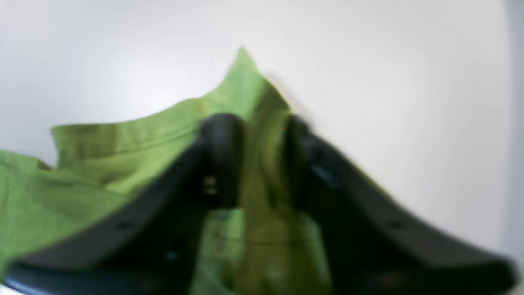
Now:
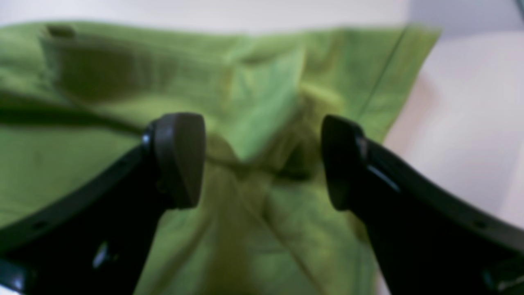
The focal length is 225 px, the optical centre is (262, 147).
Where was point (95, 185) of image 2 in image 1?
on the gripper
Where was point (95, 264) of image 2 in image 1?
on the gripper
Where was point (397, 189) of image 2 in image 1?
on the gripper
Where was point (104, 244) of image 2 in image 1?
on the gripper
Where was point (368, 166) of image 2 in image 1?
on the gripper
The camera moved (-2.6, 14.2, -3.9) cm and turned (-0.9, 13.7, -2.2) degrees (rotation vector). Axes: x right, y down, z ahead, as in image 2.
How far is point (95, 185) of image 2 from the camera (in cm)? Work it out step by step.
Same point in image 1: it moves with the camera, so can't triangulate
Depth by eye ≈ 6.3 cm
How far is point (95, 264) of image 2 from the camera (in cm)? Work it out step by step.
Same point in image 1: it moves with the camera, so can't triangulate
Depth by eye ≈ 5.7 cm
